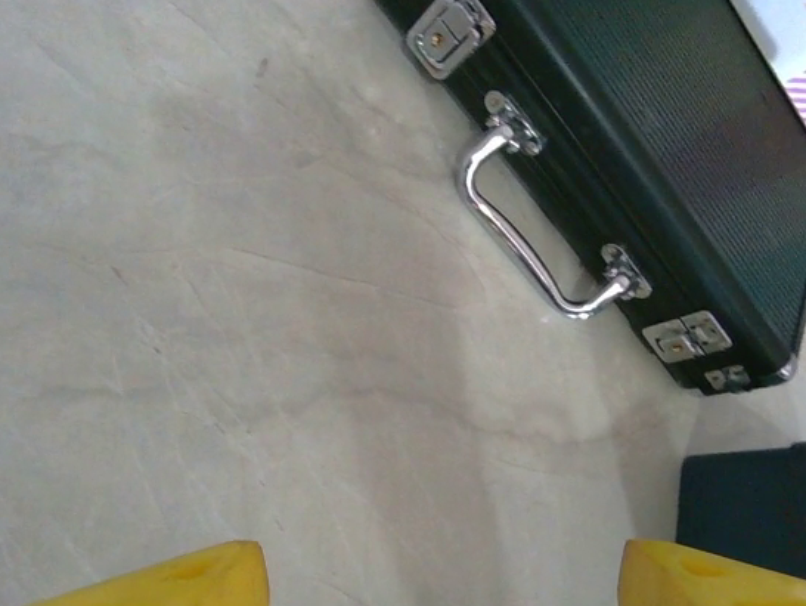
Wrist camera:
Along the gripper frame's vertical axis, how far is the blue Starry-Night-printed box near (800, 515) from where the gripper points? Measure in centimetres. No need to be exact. Move the gripper 11 cm down.
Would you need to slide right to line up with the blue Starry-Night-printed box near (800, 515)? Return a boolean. true
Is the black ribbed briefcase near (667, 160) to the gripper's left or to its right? It's right for the black ribbed briefcase near (667, 160).
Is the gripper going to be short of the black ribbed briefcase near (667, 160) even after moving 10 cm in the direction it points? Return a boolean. true
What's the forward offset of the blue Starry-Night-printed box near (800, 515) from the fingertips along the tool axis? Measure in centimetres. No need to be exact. Roughly 14 cm ahead of the tips.
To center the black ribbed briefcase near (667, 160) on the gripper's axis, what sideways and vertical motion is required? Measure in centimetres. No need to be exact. It's 11 cm right and 3 cm up.
